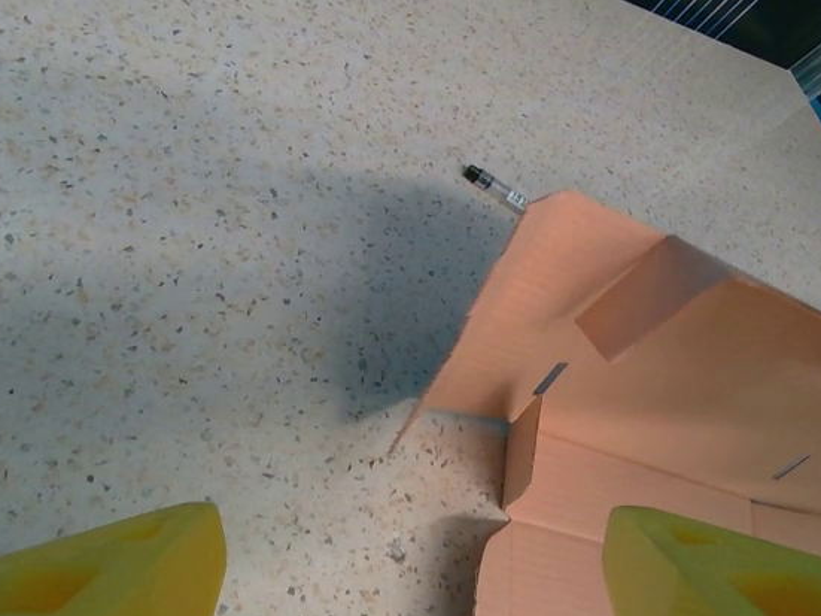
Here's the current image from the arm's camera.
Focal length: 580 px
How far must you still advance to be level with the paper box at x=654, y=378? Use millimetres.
Roughly 130mm ahead of the tips.
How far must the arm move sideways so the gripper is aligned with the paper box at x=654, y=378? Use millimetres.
Estimate: 96mm right.
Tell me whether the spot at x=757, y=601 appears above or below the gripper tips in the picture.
The spot at x=757, y=601 appears below the gripper tips in the picture.
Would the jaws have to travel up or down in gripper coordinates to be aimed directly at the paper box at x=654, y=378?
You'd move down.
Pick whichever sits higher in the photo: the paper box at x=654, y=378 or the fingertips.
In the photo, the paper box at x=654, y=378 appears higher than the fingertips.
